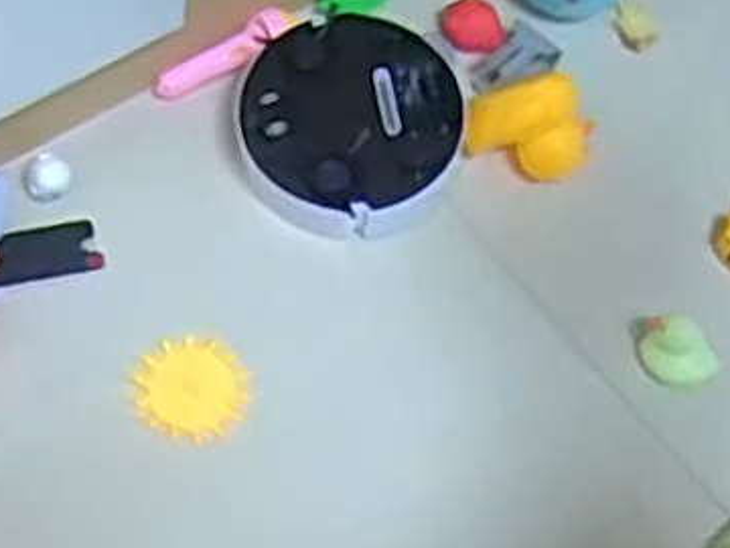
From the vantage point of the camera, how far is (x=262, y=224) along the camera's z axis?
2.996 ft

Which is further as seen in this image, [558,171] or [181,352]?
[558,171]

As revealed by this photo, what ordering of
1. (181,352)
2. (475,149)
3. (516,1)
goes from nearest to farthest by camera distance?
1. (181,352)
2. (475,149)
3. (516,1)

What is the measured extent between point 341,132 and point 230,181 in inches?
3.42

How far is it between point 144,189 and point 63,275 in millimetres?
88

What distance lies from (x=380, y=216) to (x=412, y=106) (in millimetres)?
81

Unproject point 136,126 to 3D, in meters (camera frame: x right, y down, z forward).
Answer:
(-0.166, -0.108, 0.940)

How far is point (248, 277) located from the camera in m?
0.891

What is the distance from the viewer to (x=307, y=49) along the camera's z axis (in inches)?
37.18

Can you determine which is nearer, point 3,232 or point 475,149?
point 3,232

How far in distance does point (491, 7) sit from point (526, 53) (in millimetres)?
48

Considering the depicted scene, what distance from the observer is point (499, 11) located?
1.050 metres

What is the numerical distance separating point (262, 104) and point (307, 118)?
0.120ft

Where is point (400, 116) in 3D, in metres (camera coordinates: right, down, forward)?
(0.024, -0.111, 0.932)

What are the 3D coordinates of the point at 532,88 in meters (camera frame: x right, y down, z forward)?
(0.118, -0.132, 0.958)

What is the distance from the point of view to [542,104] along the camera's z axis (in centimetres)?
95.8

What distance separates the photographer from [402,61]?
3.124 ft

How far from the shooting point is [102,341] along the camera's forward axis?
2.823 feet

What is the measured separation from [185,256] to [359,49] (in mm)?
197

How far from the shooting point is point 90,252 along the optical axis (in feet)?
2.929

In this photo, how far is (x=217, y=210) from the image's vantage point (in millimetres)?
916

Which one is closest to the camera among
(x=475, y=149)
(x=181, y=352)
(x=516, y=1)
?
(x=181, y=352)

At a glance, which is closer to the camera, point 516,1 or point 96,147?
point 96,147
